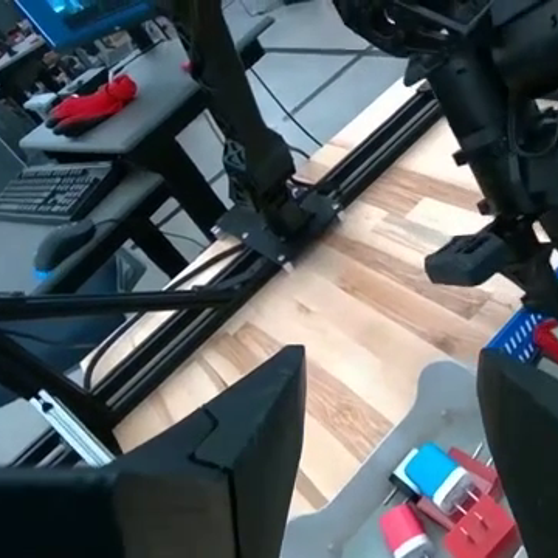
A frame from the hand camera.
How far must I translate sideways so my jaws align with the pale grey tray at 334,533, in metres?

My estimate is 0.021 metres left.

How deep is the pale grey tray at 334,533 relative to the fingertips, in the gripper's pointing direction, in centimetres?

Something like 20.9 centimetres.

